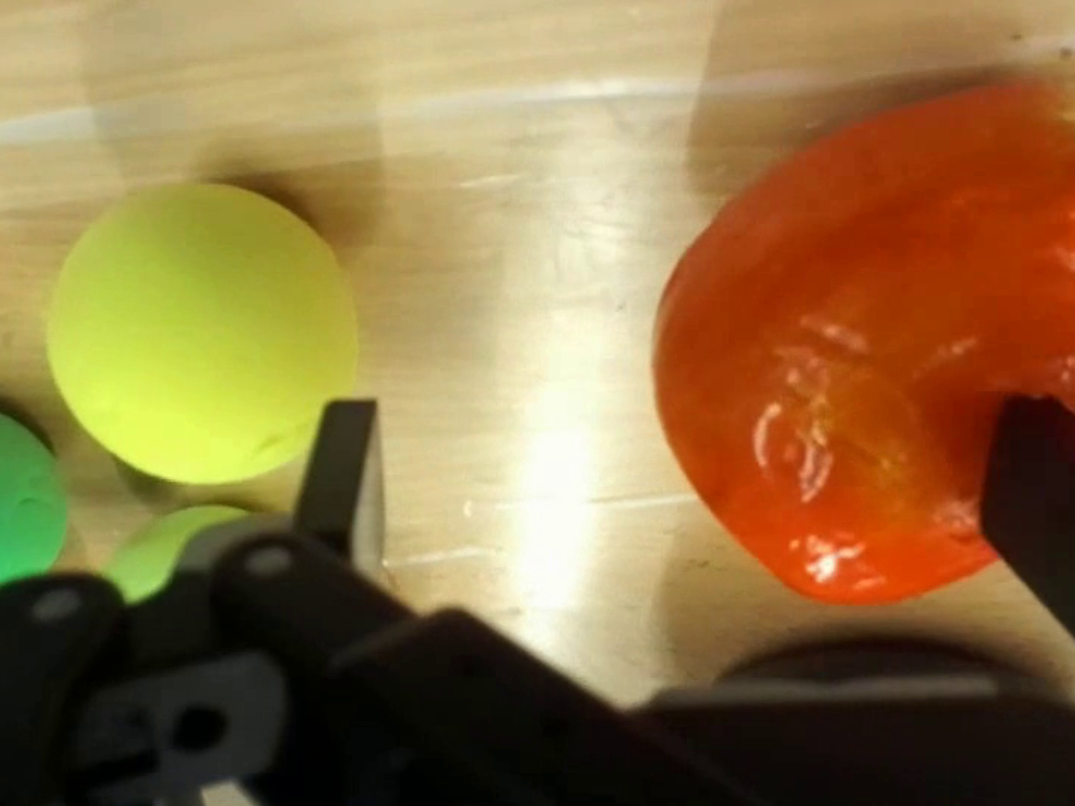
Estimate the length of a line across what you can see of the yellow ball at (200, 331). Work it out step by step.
Physical size ≈ 5.9 cm
Opposite edges: (112, 453), (289, 211)
Size in the image = √((289 - 112)² + (453 - 211)²) = 300 px
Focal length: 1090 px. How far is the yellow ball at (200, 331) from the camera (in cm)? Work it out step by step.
Depth = focal length · physical size / size in the image = 1090 · 5.9 / 300 = 21.4 cm
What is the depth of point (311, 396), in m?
0.215
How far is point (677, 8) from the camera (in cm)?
18.4
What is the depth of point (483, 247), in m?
0.231
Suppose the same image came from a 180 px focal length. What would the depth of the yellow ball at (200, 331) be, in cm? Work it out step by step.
Depth = focal length · physical size / size in the image = 180 · 5.9 / 300 = 3.5 cm
